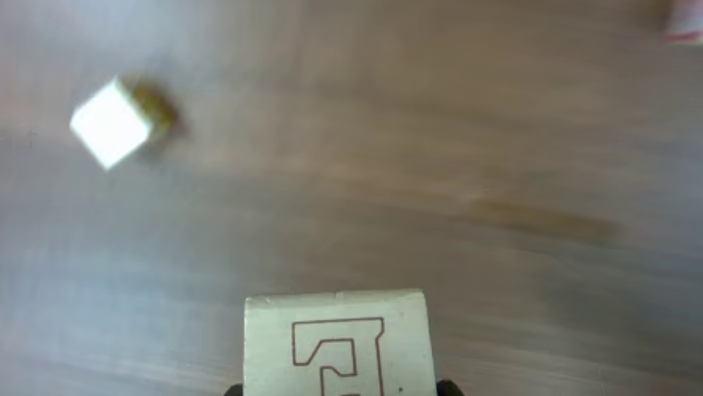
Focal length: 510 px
> Say the depth of the spot at (x=207, y=314). A rough figure will do.
31 centimetres
> Next, the distance between the spot at (x=218, y=332) and the spot at (x=591, y=120). A rough figure will do.
25 centimetres
> From the camera's point of view, is the spot at (x=76, y=357) more than 59 centimetres away? Return a boolean.
False
> What distance separates the spot at (x=524, y=292) from the camera? A rough figure will do.
30 centimetres
> What distance is the spot at (x=218, y=332) from the camera at? A rough figure will do.
32 centimetres
> How far are the spot at (x=207, y=314) and the spot at (x=144, y=253) from each other? A rough figure will do.
5 centimetres
> Compute the depth of the spot at (x=144, y=253) in camera coordinates. A rough figure will do.
30 centimetres
